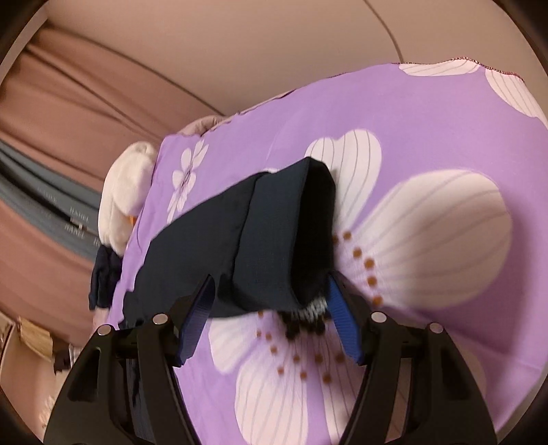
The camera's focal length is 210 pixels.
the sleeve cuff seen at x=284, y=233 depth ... 0.112 meters
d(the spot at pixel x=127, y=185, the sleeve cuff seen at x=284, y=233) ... 0.780 meters
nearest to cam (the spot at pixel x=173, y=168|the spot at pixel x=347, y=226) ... The spot at pixel x=347, y=226
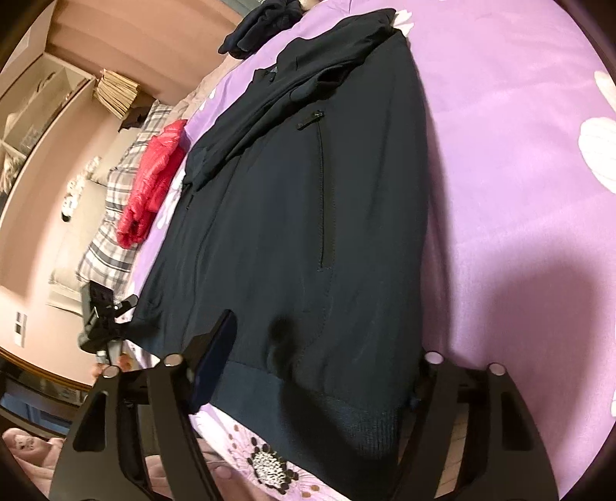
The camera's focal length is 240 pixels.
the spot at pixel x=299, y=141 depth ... 0.216 meters
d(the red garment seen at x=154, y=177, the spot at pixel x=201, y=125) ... 0.272 meters
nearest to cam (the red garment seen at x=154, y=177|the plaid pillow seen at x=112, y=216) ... The red garment
